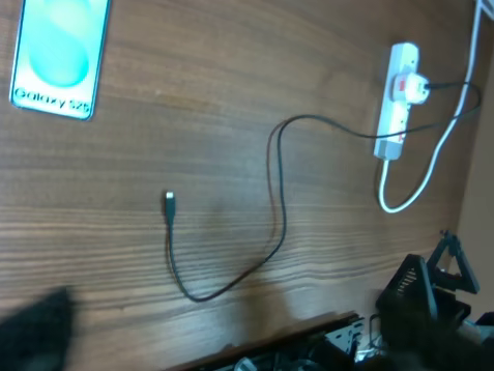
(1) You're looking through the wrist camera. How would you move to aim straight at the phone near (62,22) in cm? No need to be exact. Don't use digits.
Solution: sixteen centimetres left, then seven centimetres up
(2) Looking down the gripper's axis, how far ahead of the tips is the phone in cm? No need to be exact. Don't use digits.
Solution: twenty-seven centimetres
